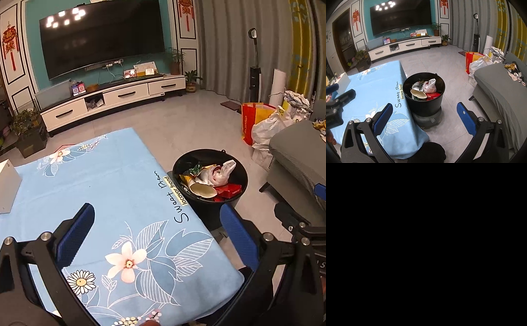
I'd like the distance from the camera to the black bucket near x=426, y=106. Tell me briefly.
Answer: 13.8in or so.
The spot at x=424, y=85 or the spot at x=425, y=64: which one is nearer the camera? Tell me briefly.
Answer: That's the spot at x=424, y=85.
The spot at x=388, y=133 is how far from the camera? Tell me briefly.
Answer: It's roughly 8.7in from the lens.
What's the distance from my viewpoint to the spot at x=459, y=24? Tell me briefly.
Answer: It's 66.8in away.
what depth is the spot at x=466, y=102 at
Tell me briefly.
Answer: Around 29.8in.
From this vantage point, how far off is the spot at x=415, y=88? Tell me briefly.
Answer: Close to 15.3in.
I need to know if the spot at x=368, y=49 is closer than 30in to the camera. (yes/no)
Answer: No
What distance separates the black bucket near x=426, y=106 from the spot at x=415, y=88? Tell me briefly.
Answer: The distance is about 4.1in.
